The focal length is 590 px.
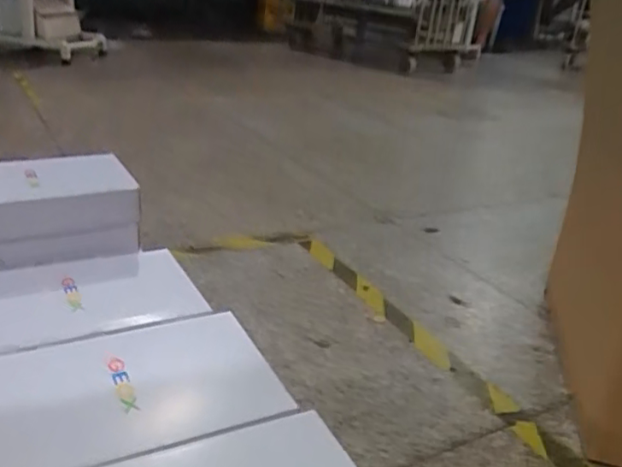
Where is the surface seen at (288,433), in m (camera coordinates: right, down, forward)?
(-0.021, 0.183, 0.543)

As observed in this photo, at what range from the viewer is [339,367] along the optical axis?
84.8 centimetres

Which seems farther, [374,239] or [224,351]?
[374,239]

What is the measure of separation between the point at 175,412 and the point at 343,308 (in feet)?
1.531

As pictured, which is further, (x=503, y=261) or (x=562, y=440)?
(x=503, y=261)

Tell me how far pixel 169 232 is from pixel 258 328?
38.0 centimetres

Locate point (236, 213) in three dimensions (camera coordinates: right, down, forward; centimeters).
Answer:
(-16.4, -4.4, 129.5)

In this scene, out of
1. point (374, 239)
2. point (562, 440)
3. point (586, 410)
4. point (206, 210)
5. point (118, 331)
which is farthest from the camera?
point (206, 210)

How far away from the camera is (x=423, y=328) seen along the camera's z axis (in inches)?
37.57

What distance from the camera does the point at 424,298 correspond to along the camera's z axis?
104.7 centimetres

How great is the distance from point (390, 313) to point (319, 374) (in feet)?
0.687

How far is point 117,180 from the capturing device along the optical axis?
856 millimetres

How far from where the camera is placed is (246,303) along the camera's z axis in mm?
1007

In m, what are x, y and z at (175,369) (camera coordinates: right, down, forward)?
(-0.142, 0.143, 0.617)

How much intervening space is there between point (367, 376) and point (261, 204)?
600 mm

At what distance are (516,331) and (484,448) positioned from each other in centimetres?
31.2

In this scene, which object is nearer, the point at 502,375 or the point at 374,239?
the point at 502,375

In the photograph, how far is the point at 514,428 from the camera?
0.781m

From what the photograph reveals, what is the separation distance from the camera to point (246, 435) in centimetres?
54.0

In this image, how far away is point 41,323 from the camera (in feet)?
2.229

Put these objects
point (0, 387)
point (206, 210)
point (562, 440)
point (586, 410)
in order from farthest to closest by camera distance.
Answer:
point (206, 210) → point (586, 410) → point (562, 440) → point (0, 387)

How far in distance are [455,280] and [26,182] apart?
2.508ft

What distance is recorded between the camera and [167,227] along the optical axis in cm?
123.1
